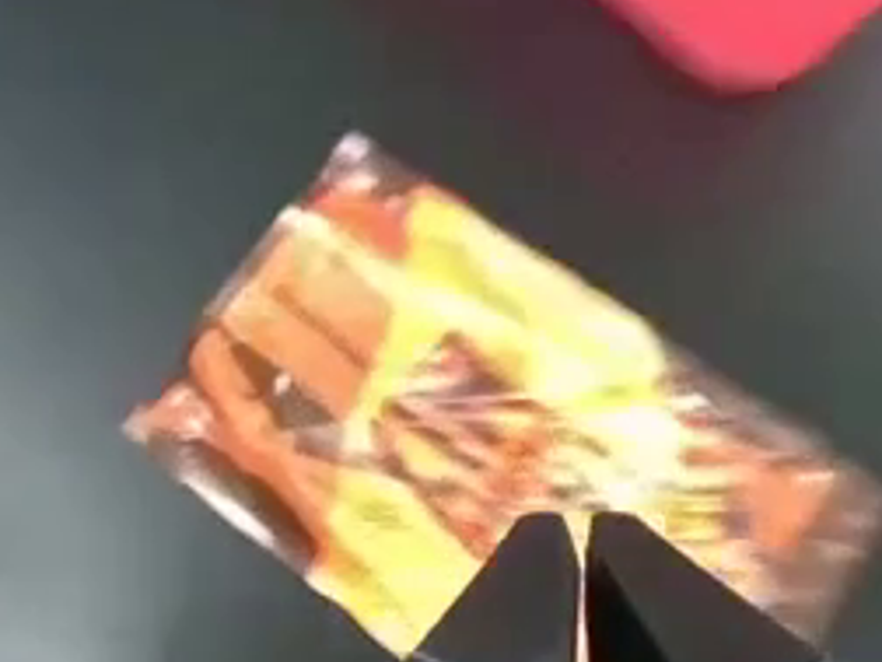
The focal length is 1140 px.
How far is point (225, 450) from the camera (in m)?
0.222
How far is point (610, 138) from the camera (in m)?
0.245
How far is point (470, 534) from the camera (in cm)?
22.0
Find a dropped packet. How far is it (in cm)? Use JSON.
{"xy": [505, 439], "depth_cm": 22.6}
